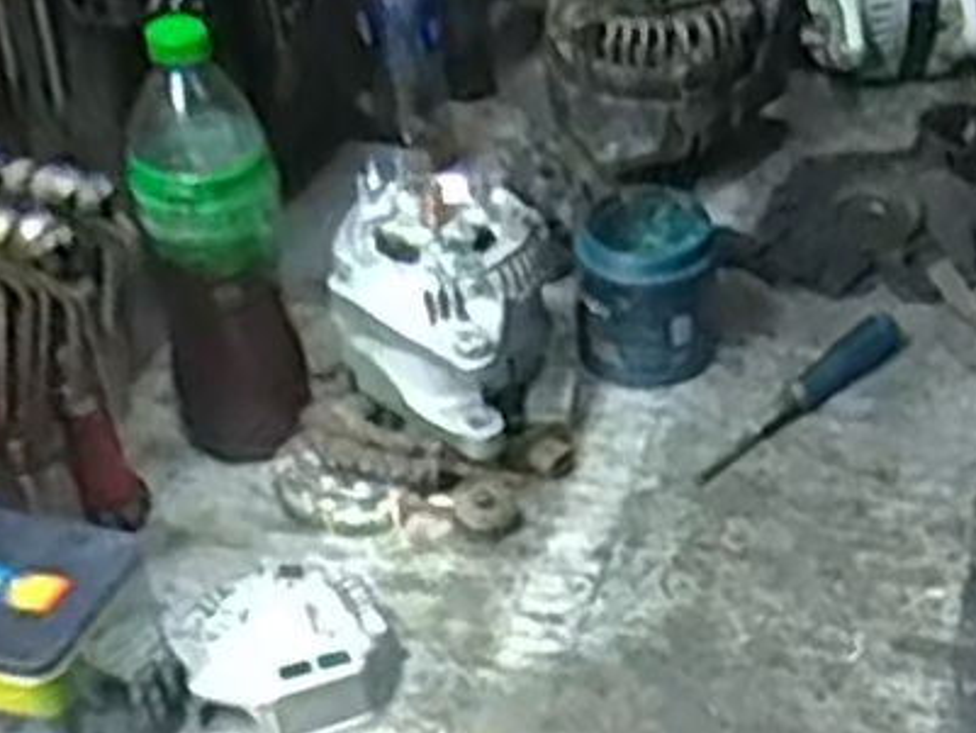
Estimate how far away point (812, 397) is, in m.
1.061
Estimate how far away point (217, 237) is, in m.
0.903
